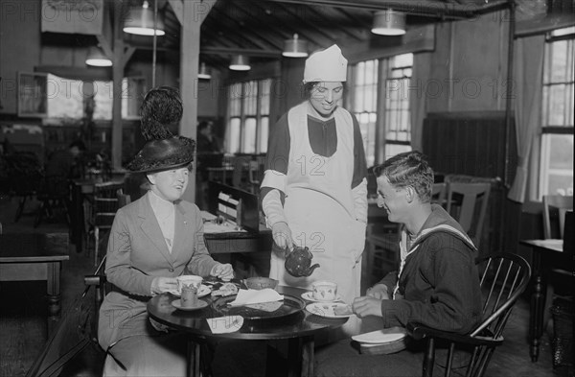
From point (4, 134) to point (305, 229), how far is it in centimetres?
1330

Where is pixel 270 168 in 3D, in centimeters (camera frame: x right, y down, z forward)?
(-8, -9, 334)

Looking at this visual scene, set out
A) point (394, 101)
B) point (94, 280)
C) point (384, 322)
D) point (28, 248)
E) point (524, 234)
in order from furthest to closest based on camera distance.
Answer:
point (394, 101), point (524, 234), point (28, 248), point (94, 280), point (384, 322)

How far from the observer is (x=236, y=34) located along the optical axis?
576 inches

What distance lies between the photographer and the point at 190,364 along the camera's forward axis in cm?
268

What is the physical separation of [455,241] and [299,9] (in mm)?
9993

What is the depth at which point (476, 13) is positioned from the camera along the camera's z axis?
806 centimetres

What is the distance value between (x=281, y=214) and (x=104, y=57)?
26.2 ft

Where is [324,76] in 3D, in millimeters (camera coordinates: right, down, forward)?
(164, -499, 3191)

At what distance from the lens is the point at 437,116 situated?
913 cm

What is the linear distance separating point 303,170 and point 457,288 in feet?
3.93

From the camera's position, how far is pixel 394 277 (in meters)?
3.04

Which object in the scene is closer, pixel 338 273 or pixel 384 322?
pixel 384 322

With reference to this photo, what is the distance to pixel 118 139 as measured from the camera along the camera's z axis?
11.8 meters

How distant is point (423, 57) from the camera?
9.52 metres

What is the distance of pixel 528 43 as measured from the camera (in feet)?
24.2

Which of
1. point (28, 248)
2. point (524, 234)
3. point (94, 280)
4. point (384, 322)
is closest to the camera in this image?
point (384, 322)

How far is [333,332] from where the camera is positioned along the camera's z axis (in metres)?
3.41

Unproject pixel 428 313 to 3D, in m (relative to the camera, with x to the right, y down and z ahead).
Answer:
(0.47, 0.42, 2.40)

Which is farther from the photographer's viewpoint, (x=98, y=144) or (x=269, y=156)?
(x=98, y=144)

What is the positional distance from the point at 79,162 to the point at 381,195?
27.6 ft

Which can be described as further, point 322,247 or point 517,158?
point 517,158

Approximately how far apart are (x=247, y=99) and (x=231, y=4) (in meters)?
3.66
